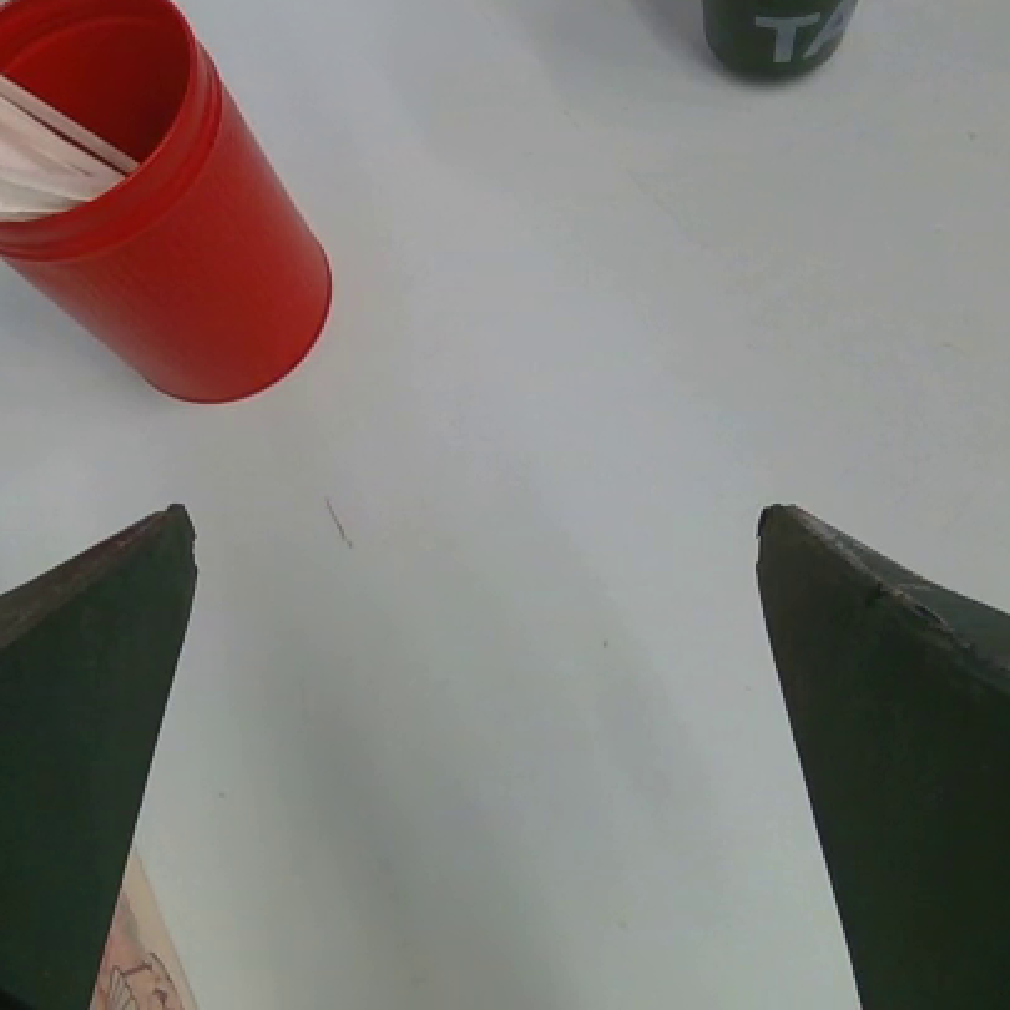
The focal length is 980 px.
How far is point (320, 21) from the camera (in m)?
0.533
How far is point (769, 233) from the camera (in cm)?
44.2
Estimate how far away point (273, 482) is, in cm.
43.8
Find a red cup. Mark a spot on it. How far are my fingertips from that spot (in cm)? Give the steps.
Where the fingertips would meet: at (470, 535), depth ~ 14.9 cm
Red cup: at (193, 268), depth ~ 36.1 cm
Forward = object depth - fingertip depth = 36.1 - 14.9 = 21.2 cm
Right of the fingertips ~ -10.6 cm
Down from the fingertips ~ -7.4 cm
Straight-line distance = sqrt(forward**2 + right**2 + down**2) = sqrt(21.2**2 + (-10.6)**2 + (-7.4)**2) = 24.8 cm
